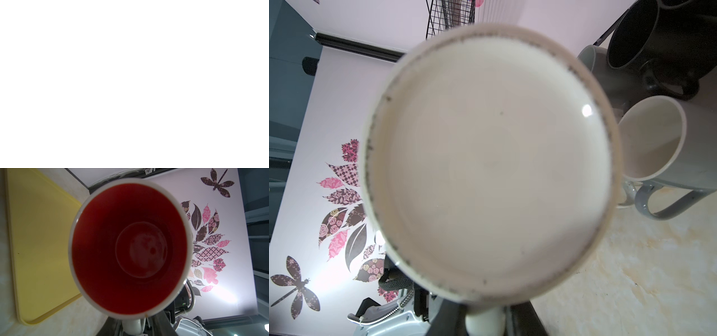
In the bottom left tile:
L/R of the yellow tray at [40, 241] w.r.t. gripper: Left
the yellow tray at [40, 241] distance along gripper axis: 17.4cm
